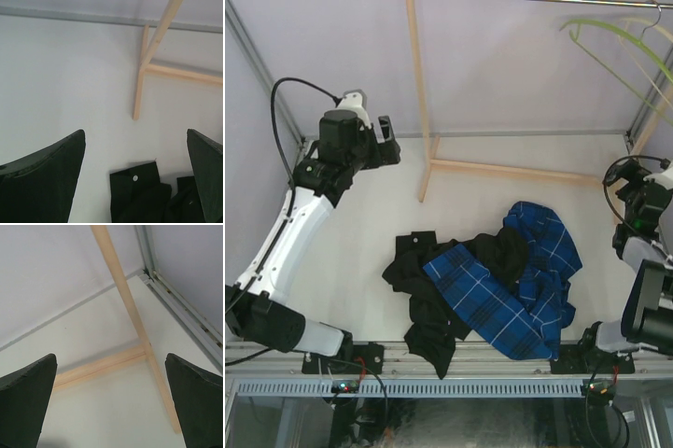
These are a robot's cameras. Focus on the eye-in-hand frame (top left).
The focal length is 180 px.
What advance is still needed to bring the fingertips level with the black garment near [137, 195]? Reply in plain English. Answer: The remaining forward travel before the fingers are even with the black garment near [137, 195] is 0.036 m.
